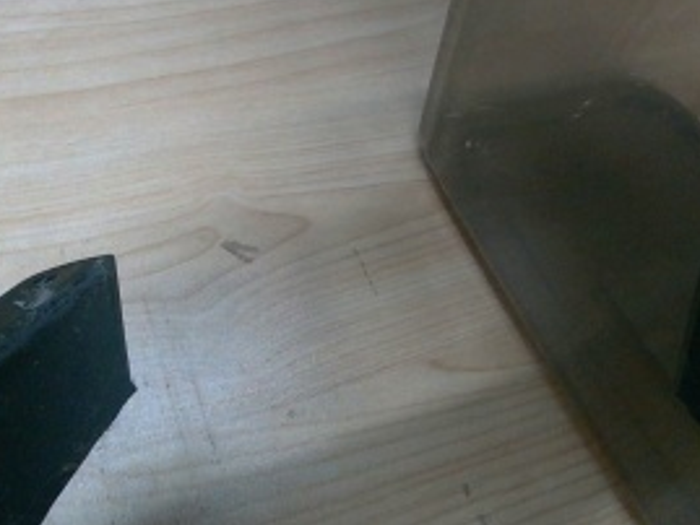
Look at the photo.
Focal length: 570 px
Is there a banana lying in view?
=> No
Depth reading at pixel (550, 11)? Report lengths in metres. Tell me briefly.
=> About 0.102 meters.
What's the camera's distance to pixel (40, 305)? Report lengths in metres. Answer in a sentence.
=> It's roughly 0.069 meters from the lens.
Estimate depth: pixel (402, 456). Report lengths in metres. Tell me briefly.
=> 0.133 meters from the camera.
camera to the box wall seen at (641, 115) distance pls
Report lengths in metres. Tell me briefly.
=> About 0.093 meters from the camera.
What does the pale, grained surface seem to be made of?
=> Wood or wood-look laminate
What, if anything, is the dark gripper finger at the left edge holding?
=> The finger at the left edge does not appear to be holding anything.
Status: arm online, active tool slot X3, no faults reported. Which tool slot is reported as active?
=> X3
